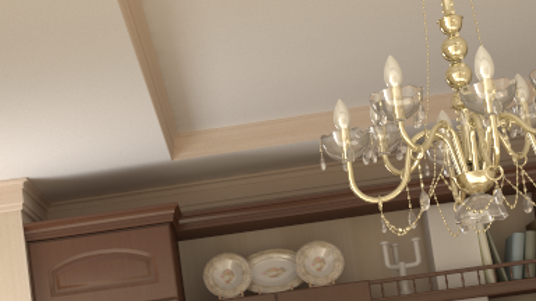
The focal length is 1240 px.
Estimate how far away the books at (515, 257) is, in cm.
544.1
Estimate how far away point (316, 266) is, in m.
5.448
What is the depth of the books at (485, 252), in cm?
546.1
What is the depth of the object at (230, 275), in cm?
553.1
